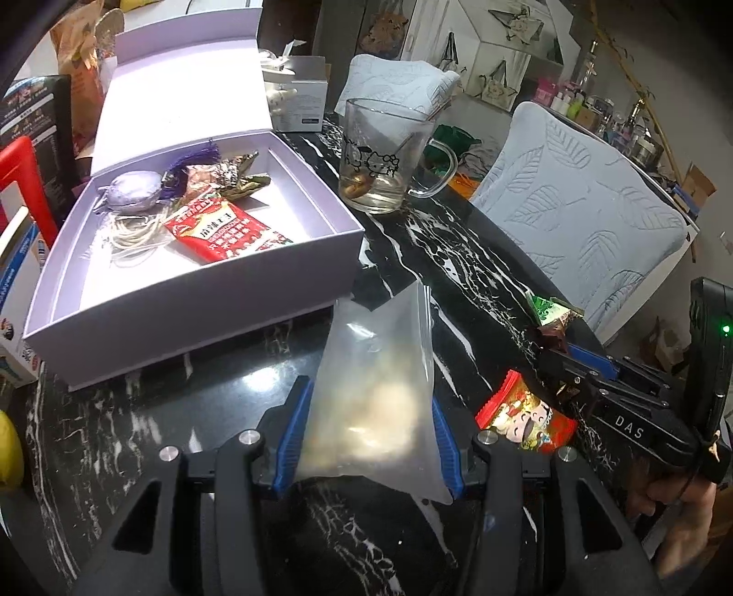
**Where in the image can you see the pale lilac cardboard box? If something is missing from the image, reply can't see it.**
(193,321)

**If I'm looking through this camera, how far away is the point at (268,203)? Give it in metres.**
About 0.255 meters

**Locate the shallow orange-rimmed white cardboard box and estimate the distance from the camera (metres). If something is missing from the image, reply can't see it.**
can't see it

